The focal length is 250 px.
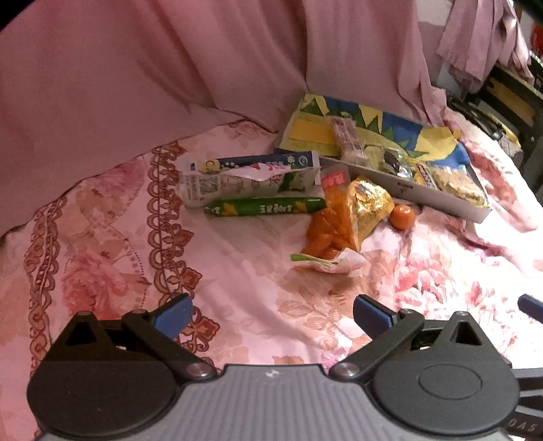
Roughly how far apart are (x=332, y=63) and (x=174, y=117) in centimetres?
35.2

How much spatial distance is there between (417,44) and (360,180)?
0.404 m

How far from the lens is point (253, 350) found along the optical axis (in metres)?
0.196

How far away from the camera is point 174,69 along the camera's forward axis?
345mm

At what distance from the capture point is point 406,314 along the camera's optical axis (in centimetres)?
8.9

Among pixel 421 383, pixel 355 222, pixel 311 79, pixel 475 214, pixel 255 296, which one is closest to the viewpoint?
pixel 421 383

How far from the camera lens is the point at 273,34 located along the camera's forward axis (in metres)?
0.366

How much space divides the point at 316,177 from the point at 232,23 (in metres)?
0.308

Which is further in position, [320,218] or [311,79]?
[311,79]

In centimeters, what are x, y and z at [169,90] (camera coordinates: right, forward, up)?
(-18.9, 37.6, 26.5)

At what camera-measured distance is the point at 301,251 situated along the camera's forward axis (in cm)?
26.0

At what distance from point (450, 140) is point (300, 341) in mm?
519

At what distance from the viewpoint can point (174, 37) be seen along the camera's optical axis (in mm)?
284

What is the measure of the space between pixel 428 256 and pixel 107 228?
0.392 metres

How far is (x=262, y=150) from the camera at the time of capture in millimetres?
355

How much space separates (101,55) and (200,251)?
381 millimetres

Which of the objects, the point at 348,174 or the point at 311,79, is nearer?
the point at 348,174

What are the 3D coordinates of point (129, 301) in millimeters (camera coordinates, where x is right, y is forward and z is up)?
(-136, 204, -63)

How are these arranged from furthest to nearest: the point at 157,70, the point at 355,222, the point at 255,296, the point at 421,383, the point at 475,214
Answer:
the point at 157,70
the point at 475,214
the point at 355,222
the point at 255,296
the point at 421,383

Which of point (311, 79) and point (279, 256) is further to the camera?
point (311, 79)

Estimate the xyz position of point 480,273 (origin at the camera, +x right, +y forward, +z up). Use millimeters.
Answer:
(301, 270, -56)

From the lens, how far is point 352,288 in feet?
0.801

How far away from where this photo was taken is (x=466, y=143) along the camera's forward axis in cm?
41.4
